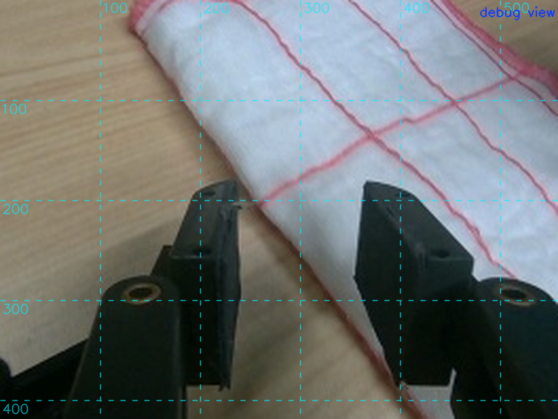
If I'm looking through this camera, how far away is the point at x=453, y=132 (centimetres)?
15.6
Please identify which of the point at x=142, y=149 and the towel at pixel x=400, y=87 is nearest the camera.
point at x=142, y=149
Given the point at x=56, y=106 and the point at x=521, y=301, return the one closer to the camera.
point at x=521, y=301
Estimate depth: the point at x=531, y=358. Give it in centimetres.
5.7
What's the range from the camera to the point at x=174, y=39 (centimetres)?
14.7
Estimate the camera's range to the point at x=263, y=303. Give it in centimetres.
12.0
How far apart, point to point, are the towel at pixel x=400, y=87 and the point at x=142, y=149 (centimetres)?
9.1
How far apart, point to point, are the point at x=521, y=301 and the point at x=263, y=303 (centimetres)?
6.6
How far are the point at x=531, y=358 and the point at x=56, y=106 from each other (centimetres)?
13.7
